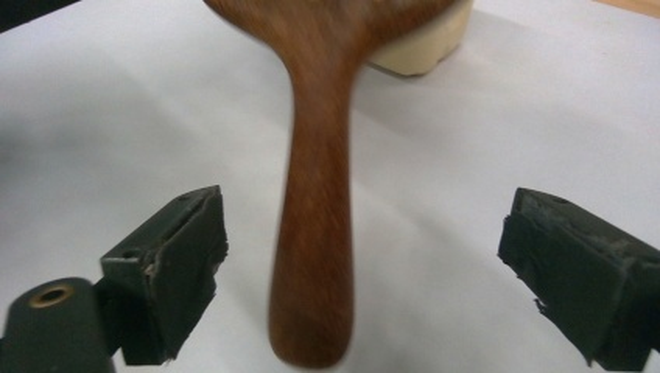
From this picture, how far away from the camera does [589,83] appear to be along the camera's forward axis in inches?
9.84

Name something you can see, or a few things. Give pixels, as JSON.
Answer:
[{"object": "handle", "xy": [312, 233]}]

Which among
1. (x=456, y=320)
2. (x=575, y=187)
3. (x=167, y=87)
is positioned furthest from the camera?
(x=167, y=87)

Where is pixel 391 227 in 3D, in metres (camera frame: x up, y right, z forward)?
(-0.024, 0.036, 0.198)

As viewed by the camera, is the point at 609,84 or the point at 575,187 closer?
the point at 575,187

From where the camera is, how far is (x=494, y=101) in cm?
24.8

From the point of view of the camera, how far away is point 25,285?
199 millimetres

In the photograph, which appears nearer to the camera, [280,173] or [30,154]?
[280,173]

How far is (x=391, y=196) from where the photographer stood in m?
0.21

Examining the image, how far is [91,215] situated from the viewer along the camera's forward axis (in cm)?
22.4

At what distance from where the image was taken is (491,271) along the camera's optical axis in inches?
6.99

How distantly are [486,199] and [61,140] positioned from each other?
319mm

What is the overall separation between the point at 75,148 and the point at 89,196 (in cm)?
5.7

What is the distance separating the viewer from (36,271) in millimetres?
204

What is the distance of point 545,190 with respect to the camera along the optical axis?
202 millimetres

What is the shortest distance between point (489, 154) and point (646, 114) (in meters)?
0.11

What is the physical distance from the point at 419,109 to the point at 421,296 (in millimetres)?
138

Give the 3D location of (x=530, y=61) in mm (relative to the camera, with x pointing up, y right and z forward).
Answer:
(101, 162, 271)
